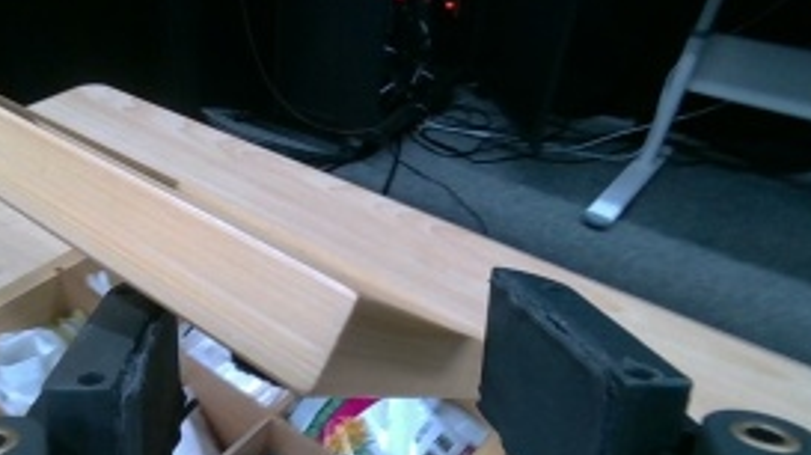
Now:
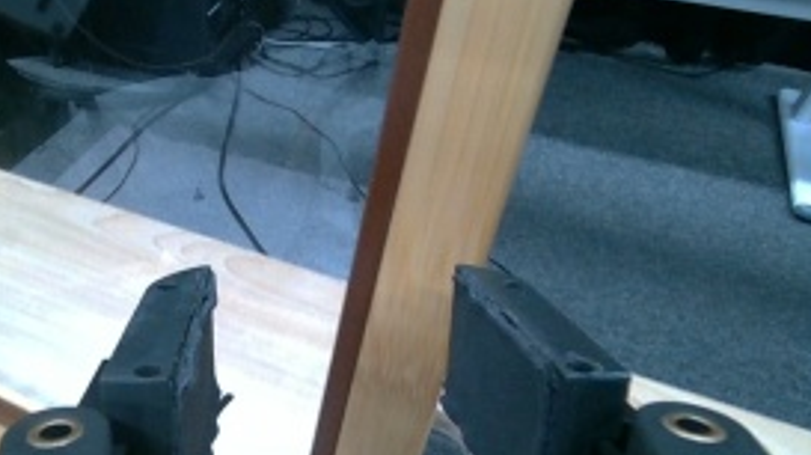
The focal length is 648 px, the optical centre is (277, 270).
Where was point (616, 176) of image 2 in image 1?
[773, 294]
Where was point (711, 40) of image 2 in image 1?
out of view
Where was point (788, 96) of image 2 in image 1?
out of view
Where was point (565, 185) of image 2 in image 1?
[715, 294]
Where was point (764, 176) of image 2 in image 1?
out of view
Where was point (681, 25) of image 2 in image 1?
out of view
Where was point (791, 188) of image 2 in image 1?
out of view
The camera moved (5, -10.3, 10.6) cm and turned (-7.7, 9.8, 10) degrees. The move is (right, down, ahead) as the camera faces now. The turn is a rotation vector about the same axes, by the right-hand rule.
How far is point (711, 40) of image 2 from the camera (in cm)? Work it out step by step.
Match in image 1: out of view, so can't triangulate
Depth by eye ≈ 179.3 cm
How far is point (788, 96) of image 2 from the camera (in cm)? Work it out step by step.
Match in image 1: out of view, so can't triangulate
Depth by eye ≈ 164.9 cm
